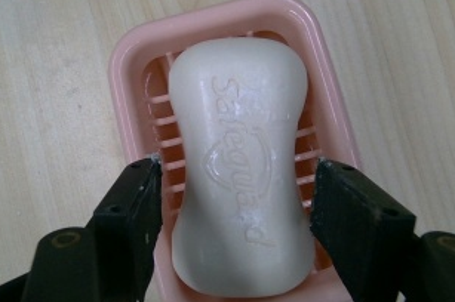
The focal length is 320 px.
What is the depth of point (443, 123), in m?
0.148
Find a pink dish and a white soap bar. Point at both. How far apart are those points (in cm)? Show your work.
Pink dish: at (267, 15), depth: about 12.1 cm
White soap bar: at (243, 250), depth: about 10.3 cm
Offset across the image: about 8.5 cm
Depth offset = 12.1 - 10.3 = 1.8 cm
Straight-line distance = sqrt(offset across the image^2 + depth offset^2) = sqrt(8.5^2 + 1.8^2) = 8.7 cm
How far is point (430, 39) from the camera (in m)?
0.150
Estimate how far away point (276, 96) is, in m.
0.106
